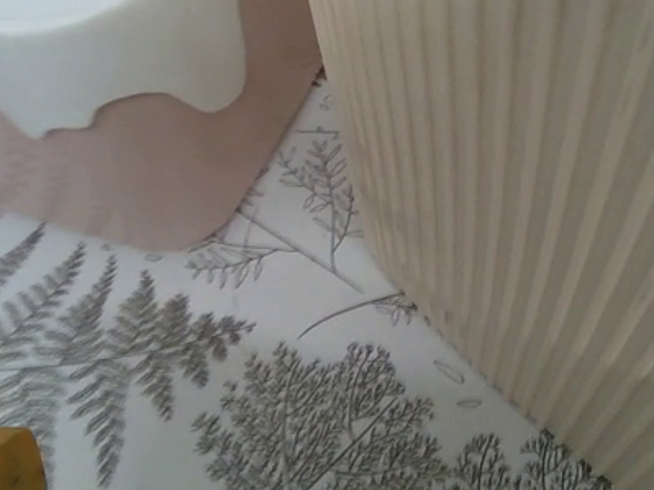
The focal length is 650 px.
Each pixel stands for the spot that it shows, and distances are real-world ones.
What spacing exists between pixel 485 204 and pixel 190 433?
0.10 meters

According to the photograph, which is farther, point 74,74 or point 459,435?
point 459,435

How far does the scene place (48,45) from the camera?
0.443ft

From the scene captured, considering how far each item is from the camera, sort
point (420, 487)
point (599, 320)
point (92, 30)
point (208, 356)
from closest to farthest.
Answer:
point (599, 320) → point (92, 30) → point (420, 487) → point (208, 356)

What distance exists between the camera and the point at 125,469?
0.17 m

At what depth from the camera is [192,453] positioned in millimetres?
166

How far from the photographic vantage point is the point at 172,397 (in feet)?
0.57

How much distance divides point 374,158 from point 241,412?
76 millimetres

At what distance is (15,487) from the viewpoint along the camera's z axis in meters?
0.09

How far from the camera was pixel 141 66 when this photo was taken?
143 millimetres

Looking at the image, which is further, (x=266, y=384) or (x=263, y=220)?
(x=263, y=220)

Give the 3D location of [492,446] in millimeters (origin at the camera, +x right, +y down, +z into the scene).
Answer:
(41, 49, 159)

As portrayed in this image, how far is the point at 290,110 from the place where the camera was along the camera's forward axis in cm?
21.6

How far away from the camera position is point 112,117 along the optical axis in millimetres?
154

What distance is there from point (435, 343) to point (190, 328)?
0.225 ft

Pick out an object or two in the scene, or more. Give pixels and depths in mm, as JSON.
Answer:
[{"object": "ribbed bin wall", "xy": [610, 118], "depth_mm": 79}]

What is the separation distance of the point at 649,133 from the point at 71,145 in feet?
0.44

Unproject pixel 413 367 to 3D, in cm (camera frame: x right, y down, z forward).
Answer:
(2.3, 3.2, 17.2)
